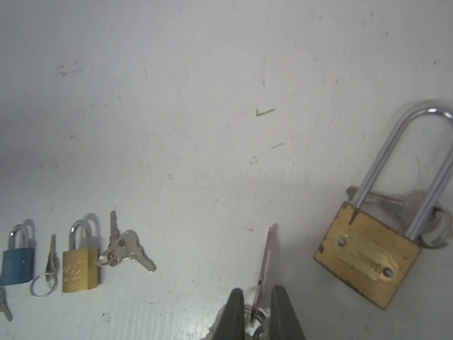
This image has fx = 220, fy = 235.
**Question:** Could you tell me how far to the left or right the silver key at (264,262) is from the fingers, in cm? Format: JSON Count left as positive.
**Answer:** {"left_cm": -0.7}

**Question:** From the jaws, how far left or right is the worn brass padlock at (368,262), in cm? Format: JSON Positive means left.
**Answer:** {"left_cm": -4.5}

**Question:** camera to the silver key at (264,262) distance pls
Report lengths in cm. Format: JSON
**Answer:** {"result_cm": 10.9}

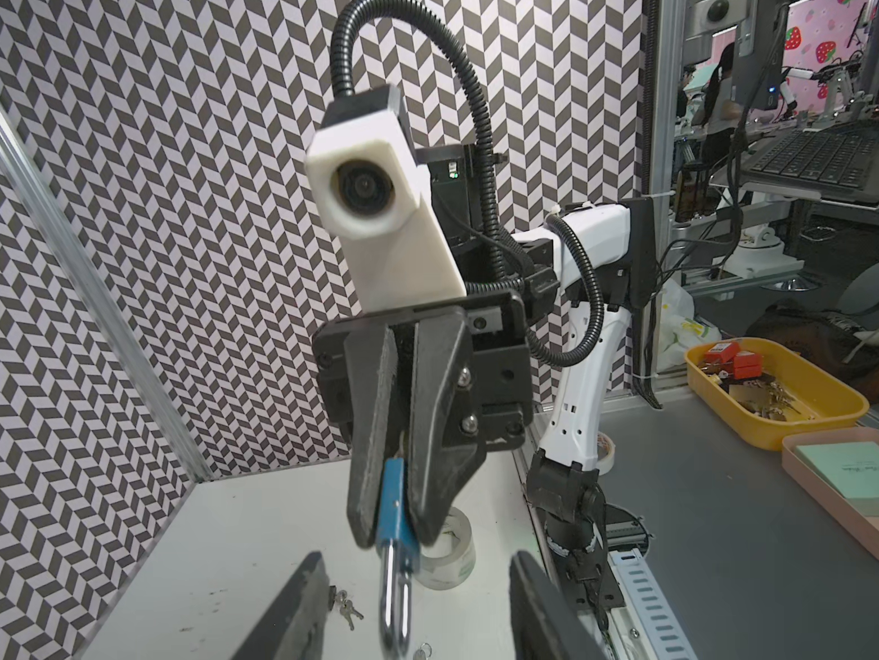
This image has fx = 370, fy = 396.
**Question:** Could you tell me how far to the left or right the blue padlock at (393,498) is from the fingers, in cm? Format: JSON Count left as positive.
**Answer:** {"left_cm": 0.5}

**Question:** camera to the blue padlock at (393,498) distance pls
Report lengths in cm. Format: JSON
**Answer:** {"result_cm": 11.3}

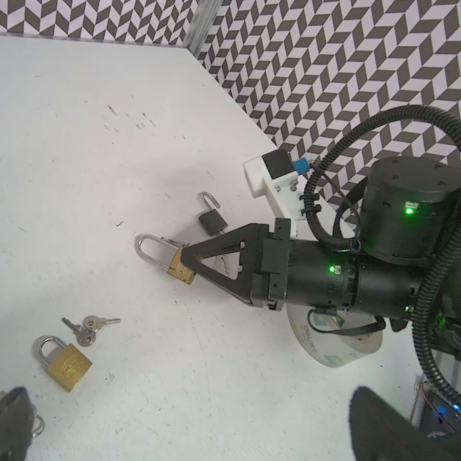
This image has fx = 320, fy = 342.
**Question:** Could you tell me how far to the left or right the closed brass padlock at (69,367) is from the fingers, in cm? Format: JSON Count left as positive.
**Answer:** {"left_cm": 8.7}

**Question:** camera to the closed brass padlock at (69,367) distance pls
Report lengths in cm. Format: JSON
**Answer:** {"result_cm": 24.5}

